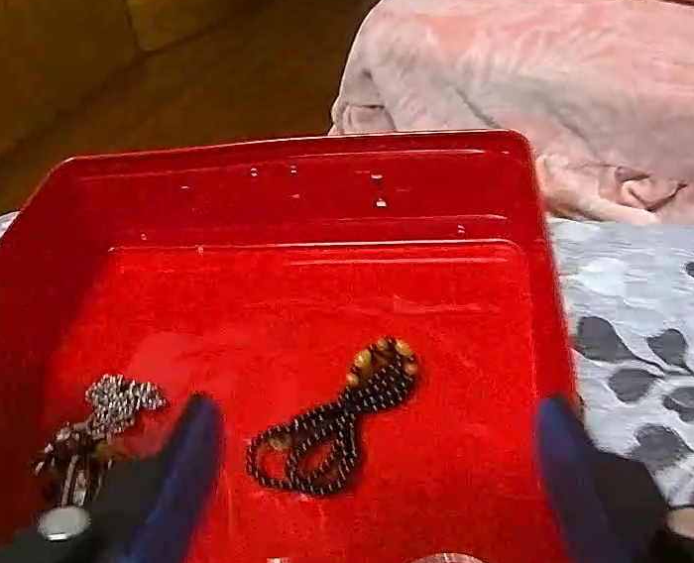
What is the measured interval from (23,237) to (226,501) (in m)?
0.162

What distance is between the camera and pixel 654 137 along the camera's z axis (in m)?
0.537

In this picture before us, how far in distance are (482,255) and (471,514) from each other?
0.134 metres

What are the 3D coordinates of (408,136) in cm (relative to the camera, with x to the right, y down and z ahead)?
(2.7, -6.5, 26.7)

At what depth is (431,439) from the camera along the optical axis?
0.766 feet

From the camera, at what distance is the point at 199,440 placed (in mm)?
104

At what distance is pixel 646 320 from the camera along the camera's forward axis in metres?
0.252

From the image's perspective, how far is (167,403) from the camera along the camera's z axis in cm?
26.3

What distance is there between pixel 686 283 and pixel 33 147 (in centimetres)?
162.6

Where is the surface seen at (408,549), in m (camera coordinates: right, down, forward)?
(0.021, 0.096, 0.202)

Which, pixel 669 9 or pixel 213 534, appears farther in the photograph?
pixel 669 9

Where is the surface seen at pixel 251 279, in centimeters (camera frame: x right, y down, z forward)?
(-4.9, -0.1, 31.3)

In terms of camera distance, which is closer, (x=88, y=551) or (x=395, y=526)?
(x=88, y=551)

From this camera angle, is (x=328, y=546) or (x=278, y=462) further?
(x=278, y=462)

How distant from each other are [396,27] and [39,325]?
52.8 centimetres

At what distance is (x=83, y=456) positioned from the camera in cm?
22.9

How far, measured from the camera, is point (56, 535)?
7.4cm

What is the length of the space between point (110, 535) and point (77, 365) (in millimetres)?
234

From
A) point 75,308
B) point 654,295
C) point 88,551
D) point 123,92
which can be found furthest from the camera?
point 123,92

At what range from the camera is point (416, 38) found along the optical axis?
2.071 ft

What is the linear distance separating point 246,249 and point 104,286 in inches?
3.36

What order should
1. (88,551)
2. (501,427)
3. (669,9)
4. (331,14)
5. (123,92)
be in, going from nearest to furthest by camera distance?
(88,551)
(501,427)
(669,9)
(123,92)
(331,14)

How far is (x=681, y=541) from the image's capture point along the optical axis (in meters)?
0.070
